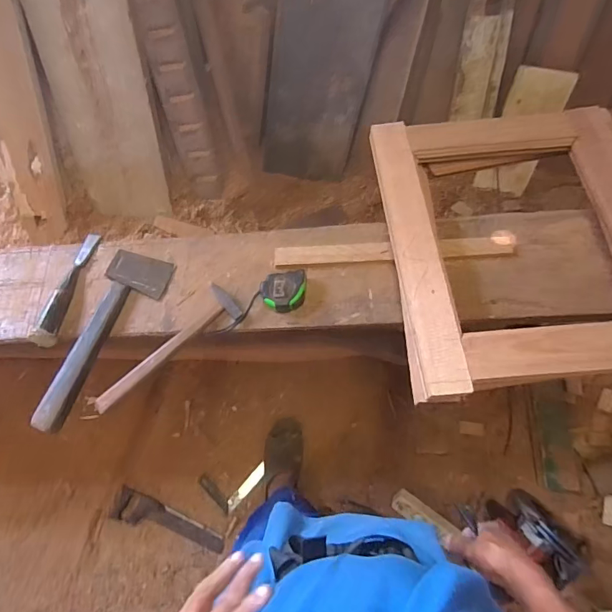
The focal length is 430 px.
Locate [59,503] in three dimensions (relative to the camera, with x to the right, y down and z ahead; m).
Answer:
(-0.739, 0.581, 1.297)

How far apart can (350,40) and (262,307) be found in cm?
76.0

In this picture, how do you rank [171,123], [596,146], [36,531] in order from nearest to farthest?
[596,146]
[171,123]
[36,531]

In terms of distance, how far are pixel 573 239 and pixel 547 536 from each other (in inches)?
30.27

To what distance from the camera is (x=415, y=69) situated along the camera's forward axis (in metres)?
1.368

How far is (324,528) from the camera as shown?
0.579m

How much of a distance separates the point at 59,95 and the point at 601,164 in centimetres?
128.7

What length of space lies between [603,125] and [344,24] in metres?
0.624

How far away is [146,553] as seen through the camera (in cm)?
125.6

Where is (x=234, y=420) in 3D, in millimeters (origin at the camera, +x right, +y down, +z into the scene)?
(-232, 352, 1388)

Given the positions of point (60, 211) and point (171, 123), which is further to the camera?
point (60, 211)

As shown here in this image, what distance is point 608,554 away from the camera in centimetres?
128.9

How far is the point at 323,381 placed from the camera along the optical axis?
1.392 m

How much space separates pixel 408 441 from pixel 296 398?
1.156 feet

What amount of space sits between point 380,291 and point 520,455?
87.0 cm

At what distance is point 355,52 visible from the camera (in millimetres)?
1080

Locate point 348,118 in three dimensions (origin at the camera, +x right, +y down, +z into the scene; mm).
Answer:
(117, -540, 1210)

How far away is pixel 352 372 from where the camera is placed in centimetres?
137.2

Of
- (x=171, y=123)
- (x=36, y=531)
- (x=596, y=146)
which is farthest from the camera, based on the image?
(x=36, y=531)

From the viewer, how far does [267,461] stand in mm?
1363

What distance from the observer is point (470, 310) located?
76.2cm

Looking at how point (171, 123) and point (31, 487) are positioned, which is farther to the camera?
point (31, 487)
